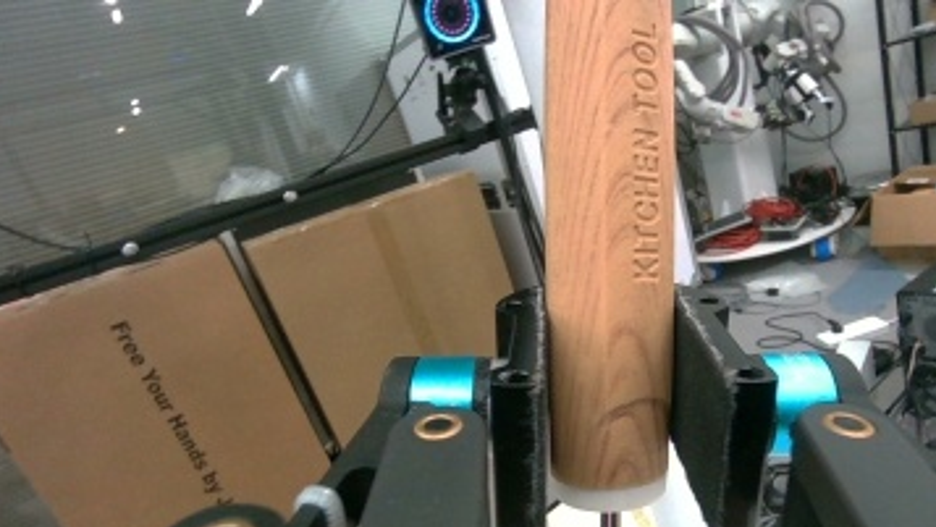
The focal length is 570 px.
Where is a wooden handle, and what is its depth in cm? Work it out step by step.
Location: (606, 145)
Opposite edges: (549, 255), (672, 255)
Span in the image = 672 - 549 = 123 px
Real span ≈ 2.3 cm
Depth = focal length · real span / span in the image = 570 · 2.3 / 123 = 10.7 cm
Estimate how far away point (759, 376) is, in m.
0.080
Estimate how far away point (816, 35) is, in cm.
283.0
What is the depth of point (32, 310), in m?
1.368
